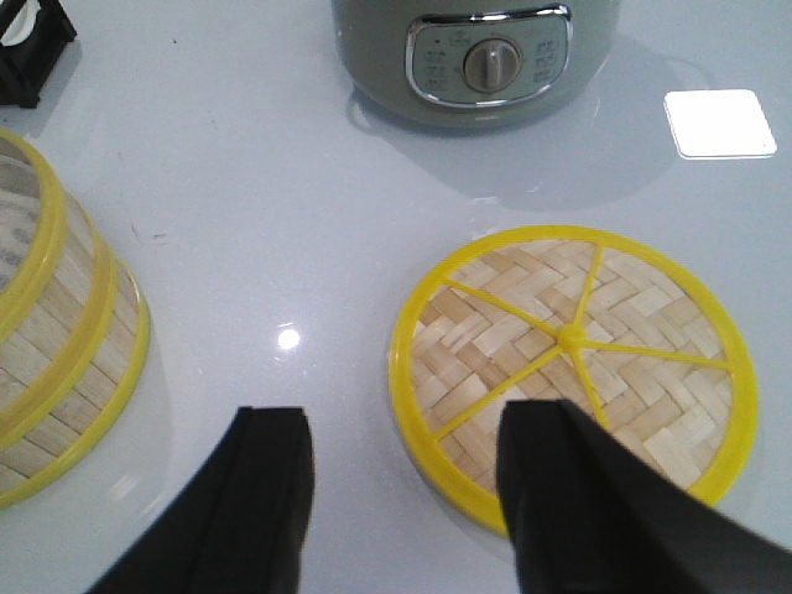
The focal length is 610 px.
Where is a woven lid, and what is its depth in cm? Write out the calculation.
Location: (578, 314)
Edge pixels: (392, 396), (744, 347)
Size in pixels = sqrt((744 - 392)^2 + (396 - 347)^2) = 355 px
True size: about 21.8 cm
Depth = focal length * true size / size in pixels = 610 * 21.8 / 355 = 37.5 cm
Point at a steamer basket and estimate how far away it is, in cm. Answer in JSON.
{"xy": [72, 306], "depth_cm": 34.7}
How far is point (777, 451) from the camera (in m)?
0.362
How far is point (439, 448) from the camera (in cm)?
35.4
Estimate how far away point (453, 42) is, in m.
0.434
